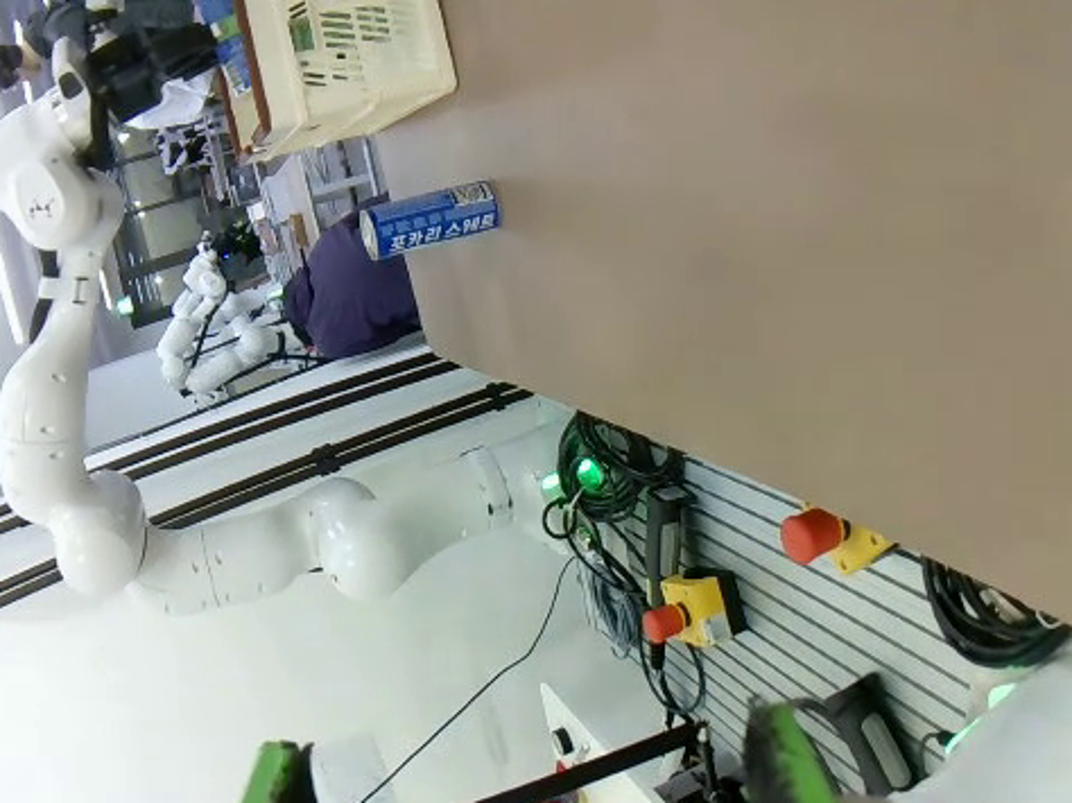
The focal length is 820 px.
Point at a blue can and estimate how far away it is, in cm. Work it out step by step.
Position in the image: (428, 222)
Edges: (365, 237), (498, 200)
Apparent size = sqrt((498 - 365)**2 + (237 - 200)**2) = 138 px
Actual size ~ 13.7 cm
Depth = focal length * actual size / apparent size = 820 * 13.7 / 138 = 81.4 cm
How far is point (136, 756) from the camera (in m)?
1.603
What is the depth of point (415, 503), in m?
1.058
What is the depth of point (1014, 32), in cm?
24.4
